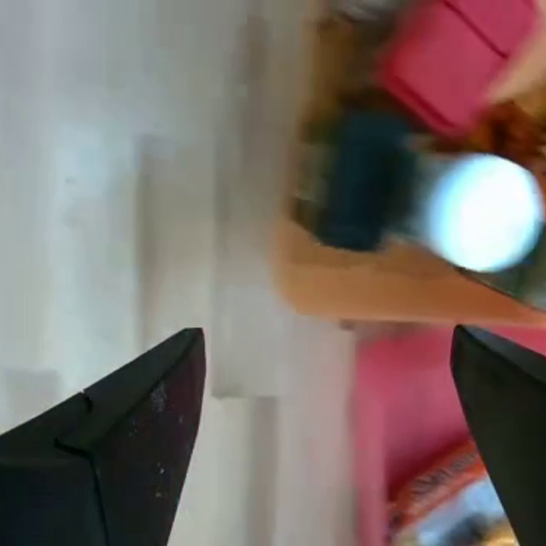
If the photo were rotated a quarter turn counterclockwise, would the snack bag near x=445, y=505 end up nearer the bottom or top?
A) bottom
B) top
B
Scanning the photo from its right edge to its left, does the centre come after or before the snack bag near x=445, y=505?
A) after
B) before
A
